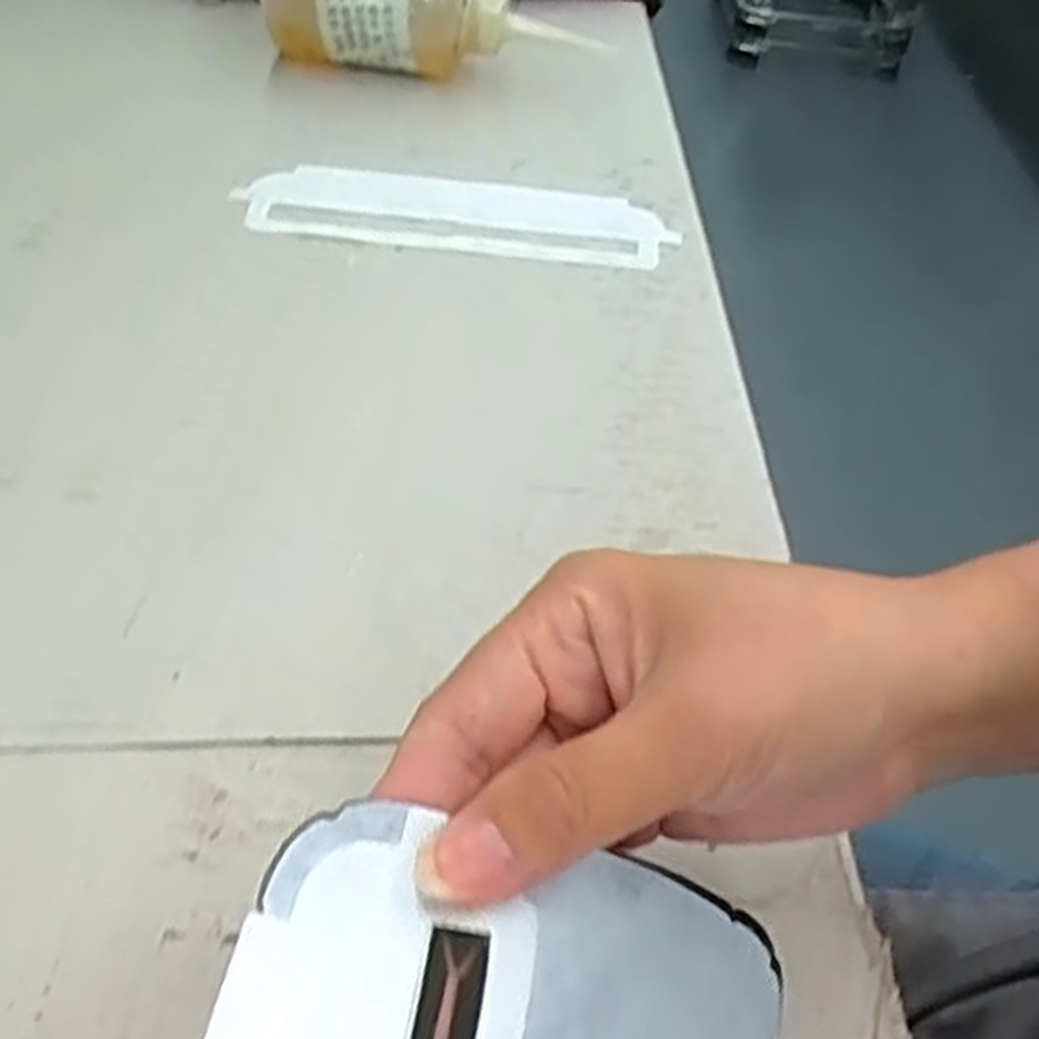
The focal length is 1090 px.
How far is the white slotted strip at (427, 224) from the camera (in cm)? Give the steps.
Opposite edges: (230, 193), (680, 238)
True span ≈ 19.9 cm
Span in the image = √((680 - 230)² + (238 - 193)²) = 452 px
Depth = focal length × true span / span in the image = 1090 × 19.9 / 452 = 48.0 cm
